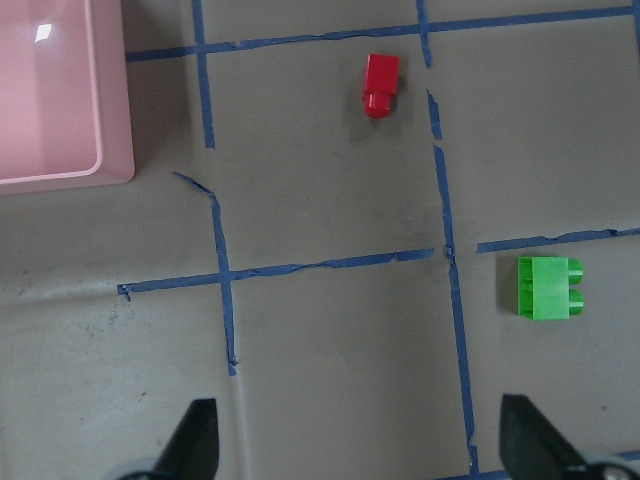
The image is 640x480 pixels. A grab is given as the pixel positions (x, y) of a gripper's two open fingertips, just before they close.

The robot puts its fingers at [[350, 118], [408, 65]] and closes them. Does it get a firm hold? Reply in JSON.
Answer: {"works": true}

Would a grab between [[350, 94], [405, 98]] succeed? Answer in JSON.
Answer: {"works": true}

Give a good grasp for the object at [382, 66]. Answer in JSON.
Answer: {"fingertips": [[352, 89], [403, 92]]}

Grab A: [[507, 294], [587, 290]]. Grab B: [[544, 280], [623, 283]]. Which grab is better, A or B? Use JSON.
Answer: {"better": "A", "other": "finger_hits_object"}

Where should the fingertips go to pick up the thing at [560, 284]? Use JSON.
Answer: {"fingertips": [[509, 286], [584, 286]]}

